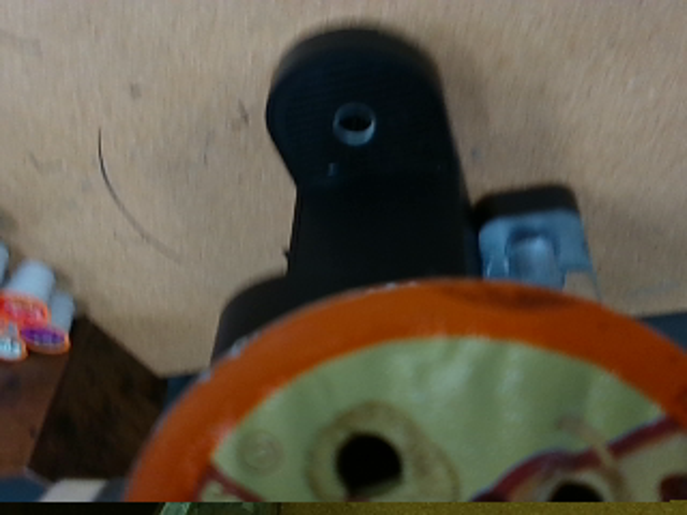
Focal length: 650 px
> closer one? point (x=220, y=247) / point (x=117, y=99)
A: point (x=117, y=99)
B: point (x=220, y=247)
A: point (x=117, y=99)
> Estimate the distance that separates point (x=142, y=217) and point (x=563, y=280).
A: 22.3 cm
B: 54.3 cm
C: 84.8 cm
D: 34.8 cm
D: 34.8 cm
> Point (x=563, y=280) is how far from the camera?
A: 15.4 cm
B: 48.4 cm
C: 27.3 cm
B: 48.4 cm
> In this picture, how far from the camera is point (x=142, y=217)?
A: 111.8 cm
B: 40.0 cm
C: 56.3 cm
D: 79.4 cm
C: 56.3 cm
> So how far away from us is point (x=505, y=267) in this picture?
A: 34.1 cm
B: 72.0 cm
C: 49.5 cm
C: 49.5 cm
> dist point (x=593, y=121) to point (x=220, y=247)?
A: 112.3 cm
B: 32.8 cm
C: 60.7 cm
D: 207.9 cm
B: 32.8 cm
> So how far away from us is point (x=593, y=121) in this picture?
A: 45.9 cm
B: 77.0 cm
A: 45.9 cm
